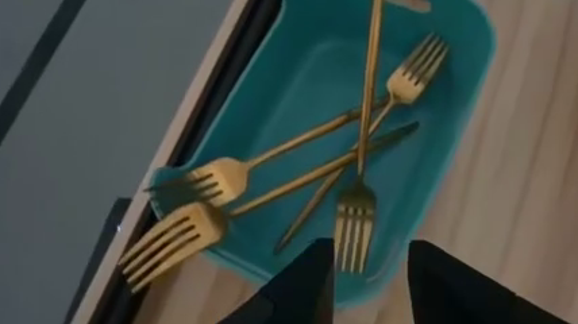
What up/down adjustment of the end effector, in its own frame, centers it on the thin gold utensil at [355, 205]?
down: 6.1 centimeters
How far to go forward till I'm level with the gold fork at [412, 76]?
21.8 centimeters
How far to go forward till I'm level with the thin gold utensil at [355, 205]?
18.6 centimeters
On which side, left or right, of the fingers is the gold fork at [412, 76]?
right
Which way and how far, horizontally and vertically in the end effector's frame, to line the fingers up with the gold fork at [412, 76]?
right: 4.0 centimeters, up: 2.4 centimeters
